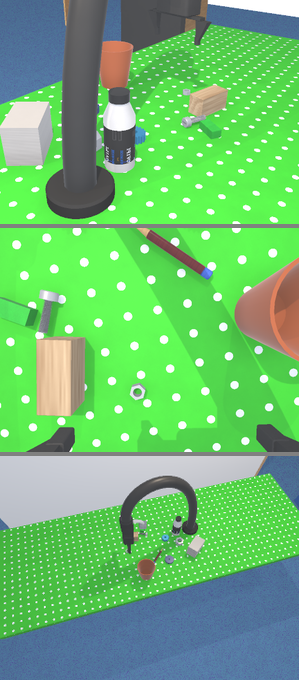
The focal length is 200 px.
1. Give me the range from the camera to the cup at (292, 309).
21.2cm.
2. Give me the range from the camera to the bolt at (47, 310).
21.6cm.
3. Give me the range from the camera to the pen at (174, 251).
21.1cm.
4. Give me the range from the camera to the nut at (136, 395).
23.2cm.
5. Give me the range from the camera to the block at (59, 375).
19.4cm.
6. Give me the range from the camera to point (191, 349).
23.1cm.
